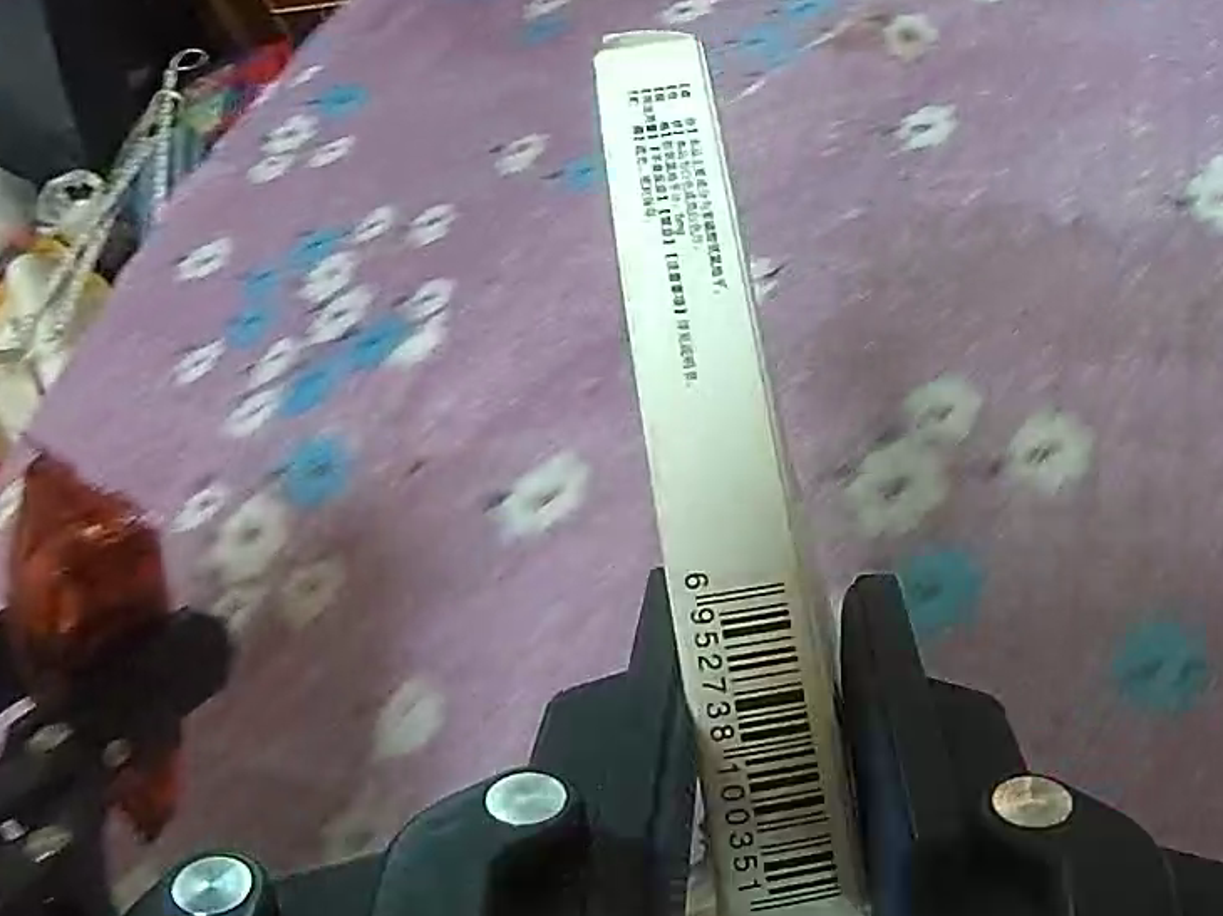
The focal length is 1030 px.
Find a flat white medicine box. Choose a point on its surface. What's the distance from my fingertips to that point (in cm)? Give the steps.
Where the fingertips would meet: pixel (769, 612), depth ≈ 12.9 cm
Flat white medicine box: pixel (696, 350), depth ≈ 11.0 cm
Forward = object depth − fingertip depth = 11.0 − 12.9 = -1.9 cm
Right of the fingertips ≈ -0.8 cm
Down from the fingertips ≈ -3.4 cm
Straight-line distance = √(forward² + right² + down²) = √((-1.9)² + (-0.8)² + (-3.4)²) = 4.0 cm
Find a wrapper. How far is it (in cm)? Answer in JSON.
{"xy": [76, 551], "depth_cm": 15.1}
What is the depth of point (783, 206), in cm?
31.7
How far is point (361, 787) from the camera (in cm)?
21.5
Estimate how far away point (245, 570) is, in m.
0.271
